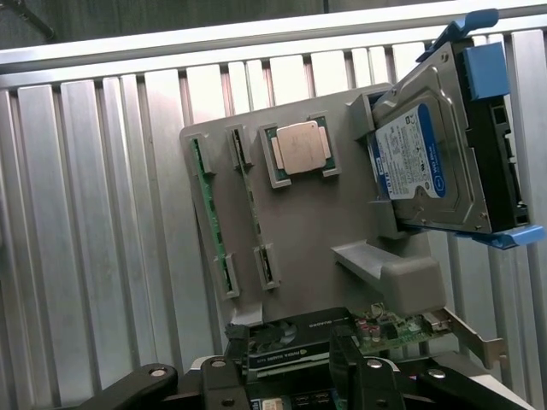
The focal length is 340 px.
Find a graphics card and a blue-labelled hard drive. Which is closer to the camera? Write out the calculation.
Graphics card: pixel (314, 329), depth ≈ 26.3 cm
Blue-labelled hard drive: pixel (427, 163), depth ≈ 21.3 cm
Comparison: 21.3 < 26.3
Answer: blue-labelled hard drive
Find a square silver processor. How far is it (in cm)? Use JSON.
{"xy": [301, 148], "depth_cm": 30.1}
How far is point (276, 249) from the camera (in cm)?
31.5
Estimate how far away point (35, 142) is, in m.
0.31
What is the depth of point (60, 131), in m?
0.31
